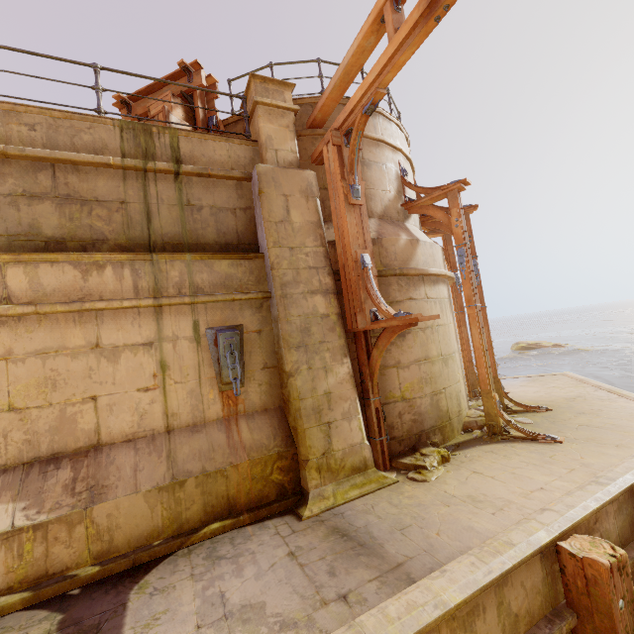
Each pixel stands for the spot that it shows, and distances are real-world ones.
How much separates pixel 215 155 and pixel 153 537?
5.58 m

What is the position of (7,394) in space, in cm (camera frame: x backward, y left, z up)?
(-370, 361, -91)

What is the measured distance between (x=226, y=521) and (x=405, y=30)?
253 inches

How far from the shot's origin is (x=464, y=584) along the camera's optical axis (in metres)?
2.69

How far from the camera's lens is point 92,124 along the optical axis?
4.61m

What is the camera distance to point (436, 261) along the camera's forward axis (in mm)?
6785

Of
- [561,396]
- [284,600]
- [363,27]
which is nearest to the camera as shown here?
[284,600]

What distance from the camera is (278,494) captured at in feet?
14.6

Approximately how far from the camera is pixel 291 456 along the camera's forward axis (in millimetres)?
4613

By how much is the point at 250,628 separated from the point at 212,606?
492 mm

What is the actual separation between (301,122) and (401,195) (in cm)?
259

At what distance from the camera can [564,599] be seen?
10.4 ft

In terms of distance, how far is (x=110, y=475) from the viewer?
12.6 feet

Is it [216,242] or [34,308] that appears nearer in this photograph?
[34,308]

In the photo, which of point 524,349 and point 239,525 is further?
point 524,349

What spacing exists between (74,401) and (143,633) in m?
2.58

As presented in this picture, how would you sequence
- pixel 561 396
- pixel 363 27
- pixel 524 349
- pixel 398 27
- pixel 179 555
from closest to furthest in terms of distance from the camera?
pixel 179 555 < pixel 398 27 < pixel 363 27 < pixel 561 396 < pixel 524 349

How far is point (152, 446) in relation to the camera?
4.16m

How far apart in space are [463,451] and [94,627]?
529 centimetres

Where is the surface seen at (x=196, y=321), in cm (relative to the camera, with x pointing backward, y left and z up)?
(-468, 178, -7)

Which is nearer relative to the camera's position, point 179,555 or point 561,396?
point 179,555

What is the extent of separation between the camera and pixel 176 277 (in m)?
4.64

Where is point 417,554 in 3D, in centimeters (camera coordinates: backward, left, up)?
(-318, -101, -238)
